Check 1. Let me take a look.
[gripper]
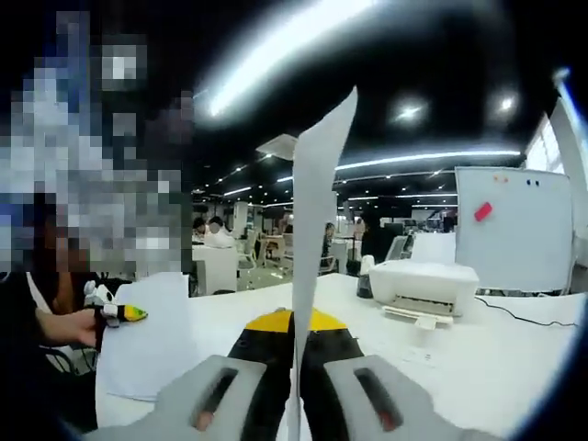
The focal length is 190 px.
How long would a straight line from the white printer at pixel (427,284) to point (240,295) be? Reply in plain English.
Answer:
The Euclidean distance from the white printer at pixel (427,284) to point (240,295) measures 692 millimetres.
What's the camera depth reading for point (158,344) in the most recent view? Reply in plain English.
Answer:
From where the picture was taken, point (158,344) in the most recent view is about 286 millimetres away.
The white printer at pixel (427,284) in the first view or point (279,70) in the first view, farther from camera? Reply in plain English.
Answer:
Of the white printer at pixel (427,284) in the first view and point (279,70) in the first view, the one with the larger depth is point (279,70) in the first view.
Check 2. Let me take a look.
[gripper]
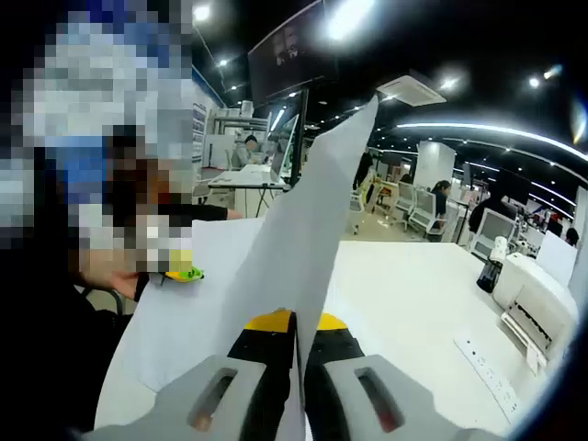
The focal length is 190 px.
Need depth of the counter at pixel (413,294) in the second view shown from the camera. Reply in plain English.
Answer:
The distance from the camera to the counter at pixel (413,294) in the second view shown is 370 millimetres.
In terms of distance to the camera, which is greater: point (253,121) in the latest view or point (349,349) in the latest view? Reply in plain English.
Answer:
Between point (253,121) in the latest view and point (349,349) in the latest view, the greater distance from the camera belongs to point (253,121) in the latest view.
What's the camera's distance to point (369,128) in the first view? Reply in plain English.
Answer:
The depth of point (369,128) in the first view is 2786 millimetres.
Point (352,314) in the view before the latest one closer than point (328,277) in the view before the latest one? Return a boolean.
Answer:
True
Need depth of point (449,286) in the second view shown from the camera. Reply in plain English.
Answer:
The distance from the camera to point (449,286) in the second view shown is 398 millimetres.
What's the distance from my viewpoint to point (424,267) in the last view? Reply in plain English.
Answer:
Relative to the camera, point (424,267) in the last view sits at a depth of 494 millimetres.
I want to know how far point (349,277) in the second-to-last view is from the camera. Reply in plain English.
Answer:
The image puts point (349,277) in the second-to-last view at a depth of 1062 millimetres.
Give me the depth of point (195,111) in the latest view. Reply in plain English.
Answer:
The range from the camera to point (195,111) in the latest view is 2838 millimetres.
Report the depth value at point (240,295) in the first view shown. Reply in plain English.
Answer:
The range from the camera to point (240,295) in the first view shown is 706 millimetres.
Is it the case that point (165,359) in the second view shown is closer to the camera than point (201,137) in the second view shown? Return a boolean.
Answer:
True
